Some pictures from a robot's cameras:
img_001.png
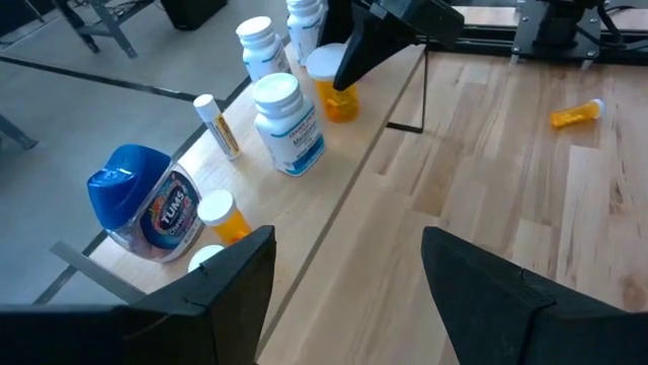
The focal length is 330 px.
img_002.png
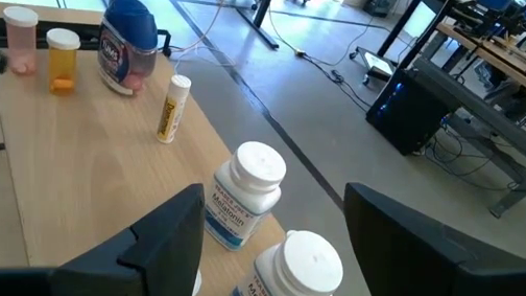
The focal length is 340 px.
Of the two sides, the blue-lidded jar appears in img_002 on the left.
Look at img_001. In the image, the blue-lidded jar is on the left.
